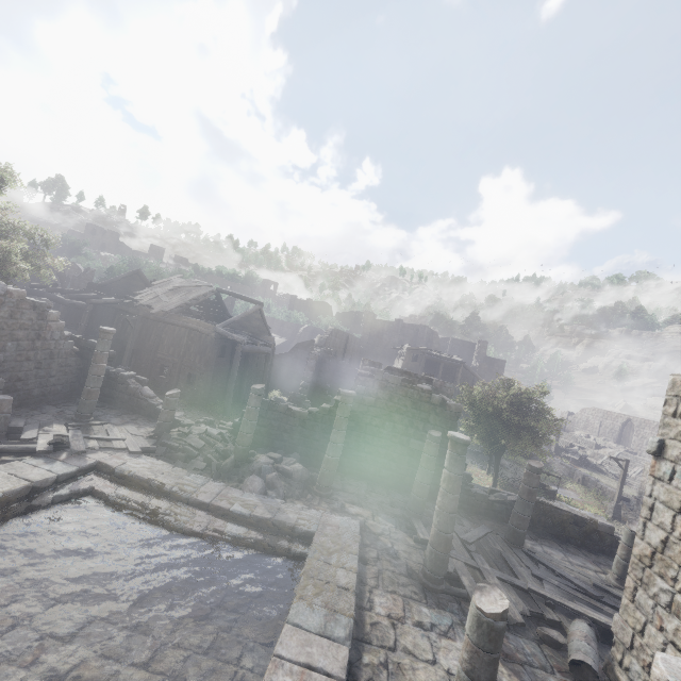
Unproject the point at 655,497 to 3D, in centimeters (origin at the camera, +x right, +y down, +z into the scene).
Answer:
(533, 265, 575)

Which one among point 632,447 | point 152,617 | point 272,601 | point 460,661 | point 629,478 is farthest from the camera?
point 632,447

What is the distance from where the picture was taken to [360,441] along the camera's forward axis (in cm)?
1530

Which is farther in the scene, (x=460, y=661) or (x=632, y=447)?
(x=632, y=447)

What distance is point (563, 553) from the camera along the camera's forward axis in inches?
516

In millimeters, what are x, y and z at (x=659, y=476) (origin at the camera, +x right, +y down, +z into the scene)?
(5404, 2300, 5773)

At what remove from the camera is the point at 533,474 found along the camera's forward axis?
12.0 metres

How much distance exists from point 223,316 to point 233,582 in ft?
89.1

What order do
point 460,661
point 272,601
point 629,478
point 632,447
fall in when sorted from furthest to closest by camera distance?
point 632,447, point 629,478, point 272,601, point 460,661

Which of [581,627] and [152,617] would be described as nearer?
[152,617]

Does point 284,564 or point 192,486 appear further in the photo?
point 192,486

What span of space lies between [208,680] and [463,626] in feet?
18.3

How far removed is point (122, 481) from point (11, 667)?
18.2 ft

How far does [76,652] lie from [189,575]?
238cm

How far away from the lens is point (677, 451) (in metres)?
5.54

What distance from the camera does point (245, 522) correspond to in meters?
9.78

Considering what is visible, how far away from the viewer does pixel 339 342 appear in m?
45.6

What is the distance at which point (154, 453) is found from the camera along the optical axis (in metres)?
12.5

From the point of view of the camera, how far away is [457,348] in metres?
63.5

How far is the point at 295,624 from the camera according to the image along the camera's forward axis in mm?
6289

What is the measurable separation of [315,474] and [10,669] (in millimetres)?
9270

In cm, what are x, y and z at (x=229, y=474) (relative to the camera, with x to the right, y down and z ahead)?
(-408, 490, 1249)

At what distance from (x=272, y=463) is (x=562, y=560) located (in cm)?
1129
